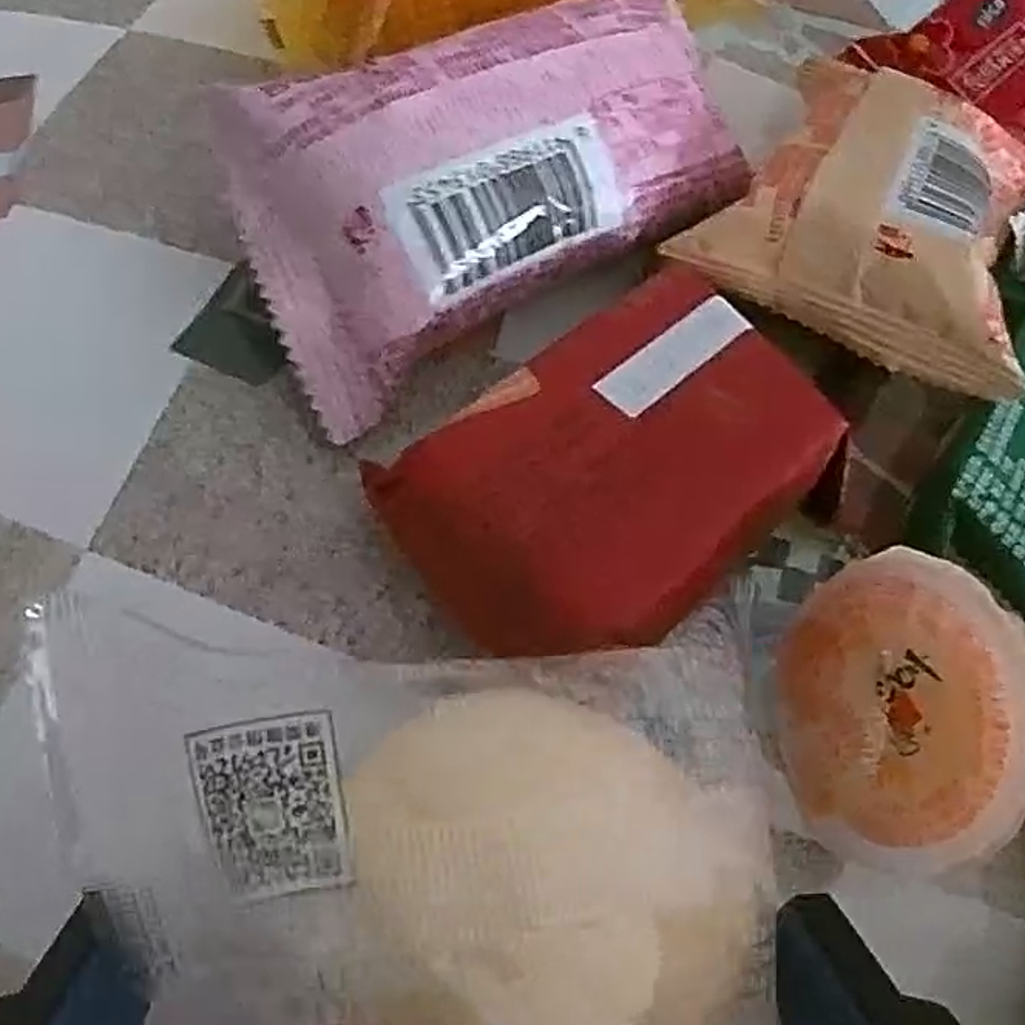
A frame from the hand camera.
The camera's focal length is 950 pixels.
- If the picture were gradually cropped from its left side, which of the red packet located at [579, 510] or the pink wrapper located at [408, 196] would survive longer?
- the red packet
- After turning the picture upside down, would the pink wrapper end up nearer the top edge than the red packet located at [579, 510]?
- no
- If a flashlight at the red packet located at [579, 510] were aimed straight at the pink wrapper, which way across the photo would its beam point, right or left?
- left
